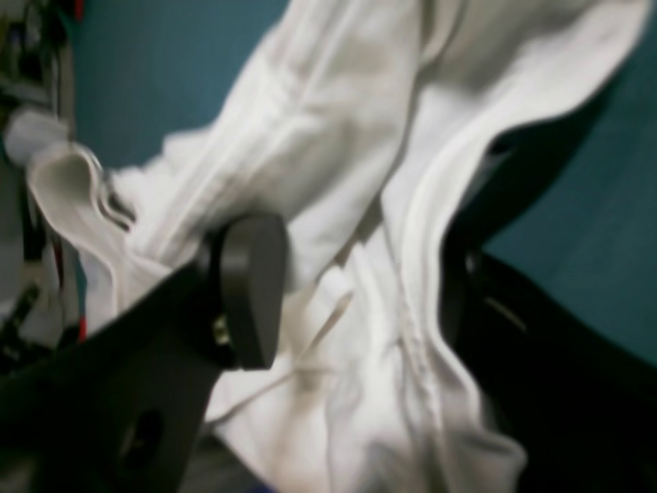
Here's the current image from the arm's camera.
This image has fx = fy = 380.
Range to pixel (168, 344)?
about 0.073 m
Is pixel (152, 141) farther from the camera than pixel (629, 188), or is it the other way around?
pixel (152, 141)
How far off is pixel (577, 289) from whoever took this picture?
about 0.094 m
